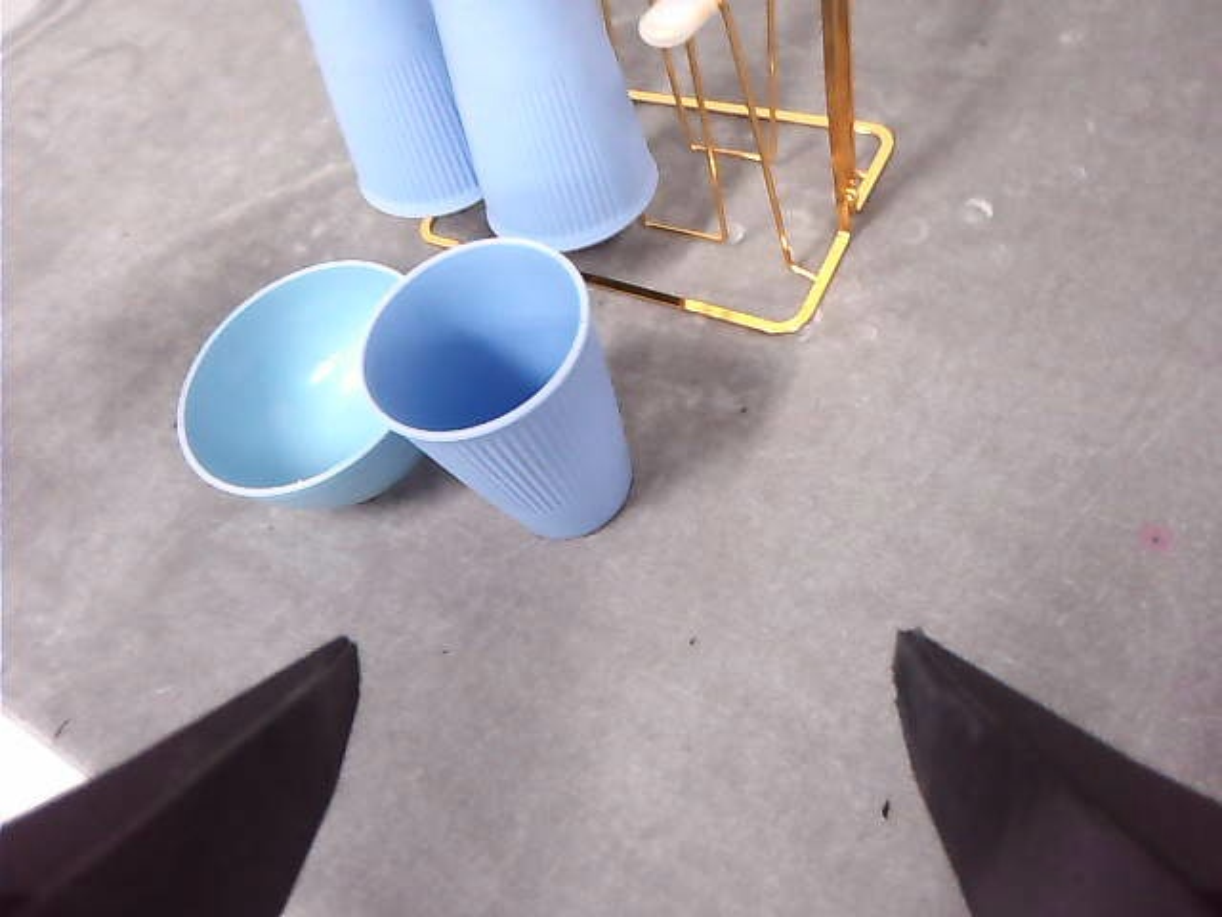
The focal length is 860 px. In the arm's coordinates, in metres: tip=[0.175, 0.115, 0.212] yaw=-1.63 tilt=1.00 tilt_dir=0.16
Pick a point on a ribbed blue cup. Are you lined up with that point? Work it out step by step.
Ribbed blue cup: at (485, 367)
Going straight down, the gripper lands at: (812, 871)
Gap right in the picture: about -0.098 m
Gap up in the picture: about 0.174 m
Picture right, in the arm's axes = (cos(yaw), sin(yaw)) = (cos(-1.63), sin(-1.63)) = (-0.059, -0.998)
Picture up, in the arm's axes = (-sin(yaw), cos(yaw)) = (0.998, -0.059)
Move = gap right * picture right + gap up * picture up = -0.098 * (-0.059, -0.998) + 0.174 * (0.998, -0.059) = (0.179, 0.088) m
Target = tip + move = (0.175, 0.115) + (0.179, 0.088) = (0.354, 0.203) m
Length of the move = sqrt(0.179^2 + 0.088^2) = 0.199 m
Lined up (within 0.02 m)? 0.199 >= 0.02, so no
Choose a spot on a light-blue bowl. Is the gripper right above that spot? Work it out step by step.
Light-blue bowl: at (277, 419)
Going straight down, the gripper lands at: (812, 871)
Gap right in the picture: about -0.224 m
Gap up in the picture: about 0.197 m
Picture right, in the arm's axes = (cos(yaw), sin(yaw)) = (cos(-1.63), sin(-1.63)) = (-0.059, -0.998)
Picture up, in the arm's axes = (-sin(yaw), cos(yaw)) = (0.998, -0.059)
Move = gap right * picture right + gap up * picture up = -0.224 * (-0.059, -0.998) + 0.197 * (0.998, -0.059) = (0.210, 0.212) m
Target = tip + move = (0.175, 0.115) + (0.210, 0.212) = (0.385, 0.327) m
Length of the move = sqrt(0.210^2 + 0.212^2) = 0.298 m
Lined up (within 0.02 m)? 0.298 >= 0.02, so no
